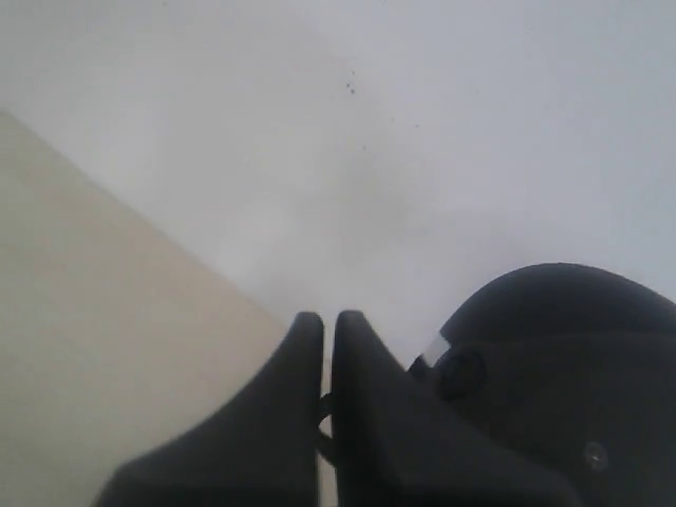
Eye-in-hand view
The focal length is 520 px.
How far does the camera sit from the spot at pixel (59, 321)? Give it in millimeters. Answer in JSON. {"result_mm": 487}
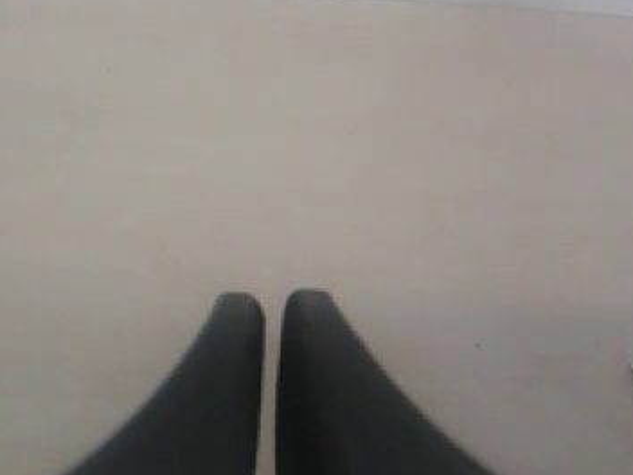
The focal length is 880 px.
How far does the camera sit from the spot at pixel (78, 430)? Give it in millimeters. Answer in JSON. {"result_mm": 342}
